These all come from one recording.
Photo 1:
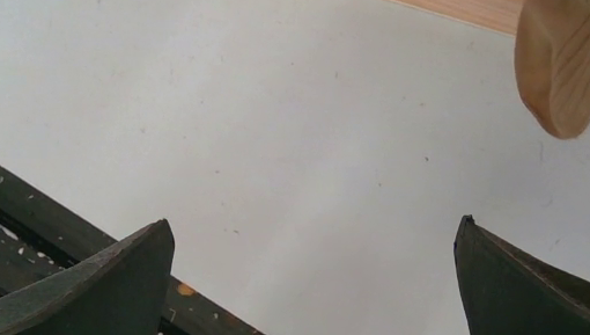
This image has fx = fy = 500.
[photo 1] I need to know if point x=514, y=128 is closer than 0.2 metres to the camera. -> no
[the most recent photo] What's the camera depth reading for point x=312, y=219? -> It's 0.400 metres away.
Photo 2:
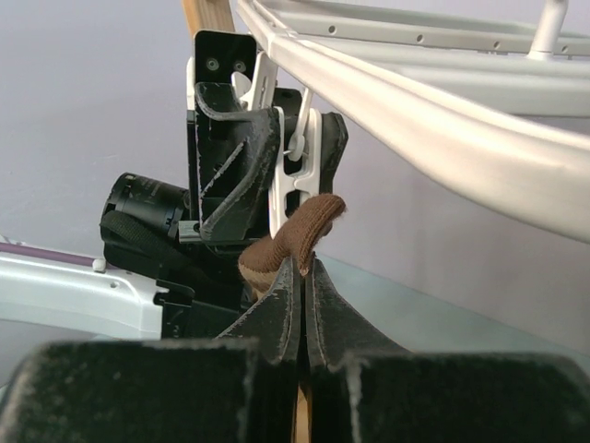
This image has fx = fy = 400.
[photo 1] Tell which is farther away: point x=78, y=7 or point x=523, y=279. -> It's point x=78, y=7.
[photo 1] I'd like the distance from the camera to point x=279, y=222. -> Estimated at 0.402 metres.
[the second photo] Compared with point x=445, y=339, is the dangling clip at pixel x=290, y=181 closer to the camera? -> yes
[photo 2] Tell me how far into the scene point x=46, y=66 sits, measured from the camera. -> The camera is 0.727 metres from point x=46, y=66.
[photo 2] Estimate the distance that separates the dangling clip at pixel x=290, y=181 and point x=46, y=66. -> They're about 0.769 metres apart.
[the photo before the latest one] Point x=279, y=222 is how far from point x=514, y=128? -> I'd say 0.205 metres.
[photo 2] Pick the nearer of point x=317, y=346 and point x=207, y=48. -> Point x=317, y=346 is closest.
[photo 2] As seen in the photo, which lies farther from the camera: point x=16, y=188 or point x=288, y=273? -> The more distant is point x=16, y=188.
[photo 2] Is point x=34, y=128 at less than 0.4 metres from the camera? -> no
